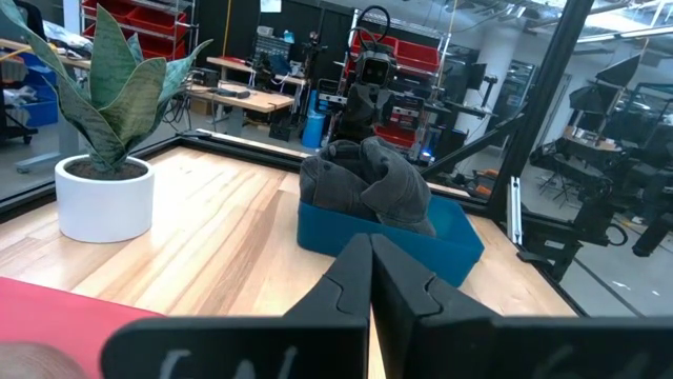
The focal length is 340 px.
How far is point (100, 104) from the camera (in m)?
0.360
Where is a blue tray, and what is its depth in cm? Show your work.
Location: (449, 253)
Edge pixels: (300, 205), (482, 250)
Apparent size = √((482 − 300)² + (250 − 205)²) = 187 px
Real size ≈ 24.7 cm
Distance = focal length × real size ÷ apparent size = 340 × 24.7 ÷ 187 = 44.9 cm
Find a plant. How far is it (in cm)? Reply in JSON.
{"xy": [113, 111], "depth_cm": 33.8}
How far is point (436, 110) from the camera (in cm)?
408.1
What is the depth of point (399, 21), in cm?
463.6
